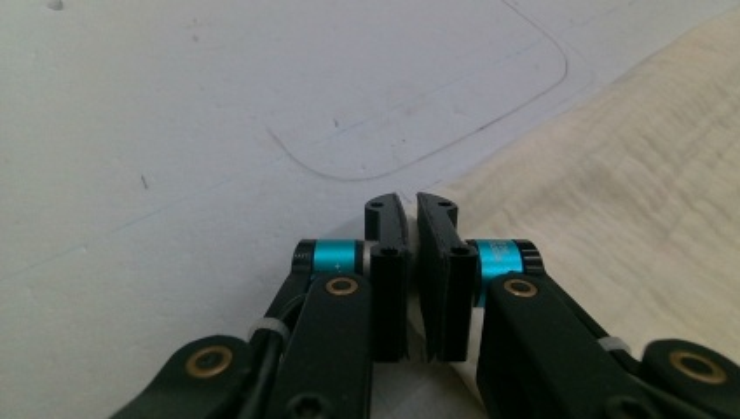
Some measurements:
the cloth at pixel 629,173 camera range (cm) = 14.7
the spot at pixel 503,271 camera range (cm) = 8.0
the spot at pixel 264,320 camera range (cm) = 6.8
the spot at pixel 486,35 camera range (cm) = 18.2
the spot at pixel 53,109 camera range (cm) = 12.8
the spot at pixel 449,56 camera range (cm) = 17.0
